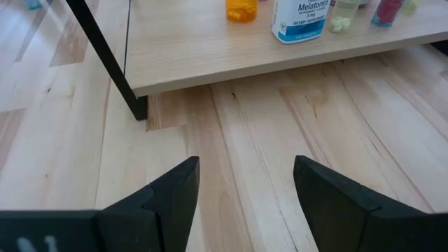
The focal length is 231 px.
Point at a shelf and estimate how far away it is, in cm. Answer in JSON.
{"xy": [280, 48], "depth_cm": 24.5}
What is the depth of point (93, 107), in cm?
26.4
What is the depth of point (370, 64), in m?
0.294
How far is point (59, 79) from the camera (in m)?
0.297
